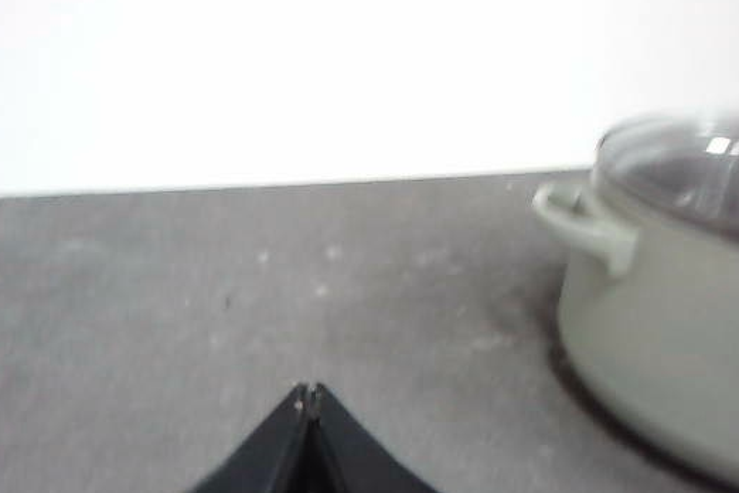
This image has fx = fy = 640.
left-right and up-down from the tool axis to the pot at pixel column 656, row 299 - 169 mm to the right / 49 mm down
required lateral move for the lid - Right
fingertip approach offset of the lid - 308 mm
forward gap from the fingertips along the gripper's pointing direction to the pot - 176 mm
